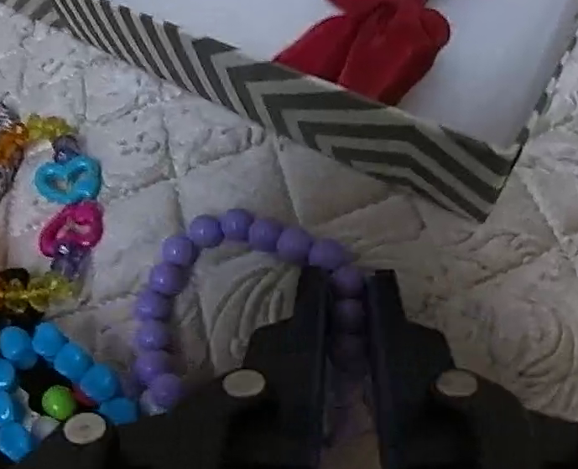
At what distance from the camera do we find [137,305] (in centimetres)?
13.8

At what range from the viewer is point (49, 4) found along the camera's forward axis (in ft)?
0.594

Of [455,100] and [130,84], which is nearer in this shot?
[455,100]

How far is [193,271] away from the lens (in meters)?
0.145

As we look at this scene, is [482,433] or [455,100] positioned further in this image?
[455,100]

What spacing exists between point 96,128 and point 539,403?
0.548 feet

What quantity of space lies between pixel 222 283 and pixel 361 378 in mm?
46

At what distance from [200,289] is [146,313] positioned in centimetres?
1.7

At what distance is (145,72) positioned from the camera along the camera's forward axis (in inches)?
7.30

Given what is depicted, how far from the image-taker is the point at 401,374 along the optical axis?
85 mm

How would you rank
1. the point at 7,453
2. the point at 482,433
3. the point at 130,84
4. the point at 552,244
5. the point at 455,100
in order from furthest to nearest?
the point at 130,84 > the point at 455,100 > the point at 552,244 > the point at 7,453 > the point at 482,433

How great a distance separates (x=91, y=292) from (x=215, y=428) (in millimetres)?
88

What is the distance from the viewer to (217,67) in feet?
0.463

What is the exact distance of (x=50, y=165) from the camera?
0.530 feet

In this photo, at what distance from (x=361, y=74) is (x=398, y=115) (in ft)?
0.081

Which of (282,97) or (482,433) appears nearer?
(482,433)

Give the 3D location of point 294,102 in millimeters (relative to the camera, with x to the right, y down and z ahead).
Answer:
(1, -35, 133)

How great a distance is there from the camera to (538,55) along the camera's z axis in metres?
0.156

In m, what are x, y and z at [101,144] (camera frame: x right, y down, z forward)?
(-0.067, -0.030, 0.172)

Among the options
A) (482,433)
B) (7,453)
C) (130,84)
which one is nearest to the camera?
(482,433)

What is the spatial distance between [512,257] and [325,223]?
0.053 meters

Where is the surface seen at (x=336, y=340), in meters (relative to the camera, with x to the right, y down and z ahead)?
(0.011, 0.025, 0.120)

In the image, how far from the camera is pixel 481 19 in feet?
0.551
